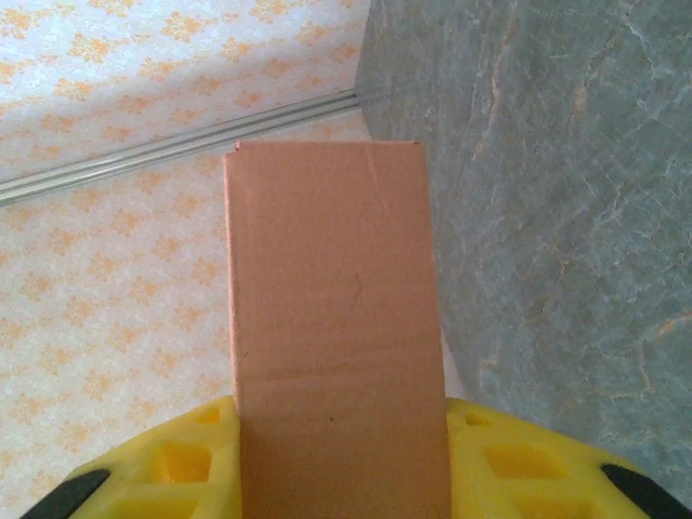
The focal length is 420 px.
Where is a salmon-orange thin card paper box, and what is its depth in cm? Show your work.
Location: (340, 383)
Edges: (232, 336), (439, 324)
Span in the image = √((439 − 232)² + (336 − 324)²) = 207 px
Actual span ≈ 4.2 cm
Distance from the camera = focal length × actual span / span in the image = 420 × 4.2 / 207 = 8.5 cm
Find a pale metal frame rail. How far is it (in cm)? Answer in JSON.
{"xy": [217, 135], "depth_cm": 85.5}
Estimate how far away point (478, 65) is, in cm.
42.8
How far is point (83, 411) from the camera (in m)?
0.76
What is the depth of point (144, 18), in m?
0.55
